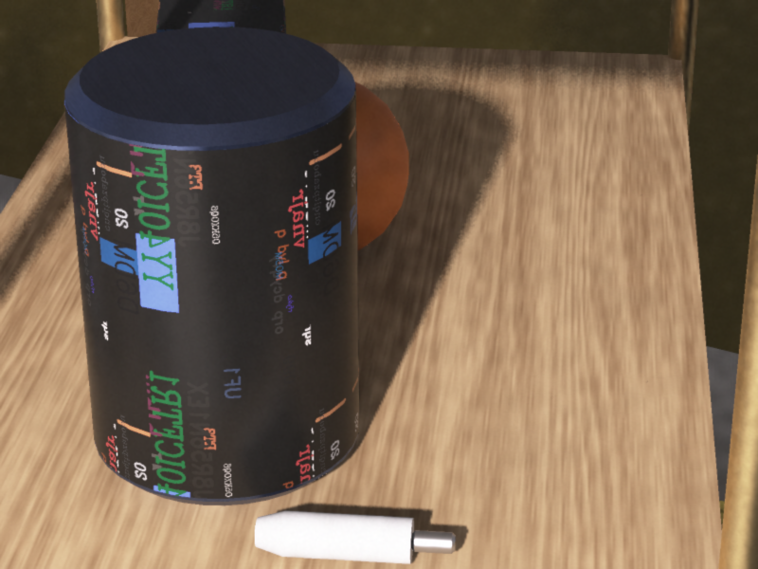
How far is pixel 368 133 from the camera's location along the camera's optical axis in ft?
2.010

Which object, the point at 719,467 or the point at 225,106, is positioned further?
the point at 719,467

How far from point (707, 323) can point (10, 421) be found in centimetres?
205.3

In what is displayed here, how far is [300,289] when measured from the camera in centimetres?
49.1

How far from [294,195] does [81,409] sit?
0.120 m

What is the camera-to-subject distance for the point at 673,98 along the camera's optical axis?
76.2cm

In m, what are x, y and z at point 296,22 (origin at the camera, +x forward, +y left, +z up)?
(3.526, 0.150, 0.475)

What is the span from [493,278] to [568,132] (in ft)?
0.400

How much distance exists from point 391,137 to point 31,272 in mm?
126

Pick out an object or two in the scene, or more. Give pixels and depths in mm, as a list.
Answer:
- can (218,260): 478 mm

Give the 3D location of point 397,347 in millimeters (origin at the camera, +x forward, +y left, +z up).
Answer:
(591, -6, -19)

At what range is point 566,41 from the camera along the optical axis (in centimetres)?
343.6

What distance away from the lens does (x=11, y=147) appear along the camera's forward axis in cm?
304.4

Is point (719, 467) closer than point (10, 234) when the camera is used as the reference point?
No

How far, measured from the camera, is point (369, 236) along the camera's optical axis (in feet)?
2.056

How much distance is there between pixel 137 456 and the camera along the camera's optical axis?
1.684 feet

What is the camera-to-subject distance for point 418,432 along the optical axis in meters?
0.549

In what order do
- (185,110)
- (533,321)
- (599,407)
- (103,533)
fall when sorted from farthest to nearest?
(533,321) > (599,407) > (103,533) > (185,110)
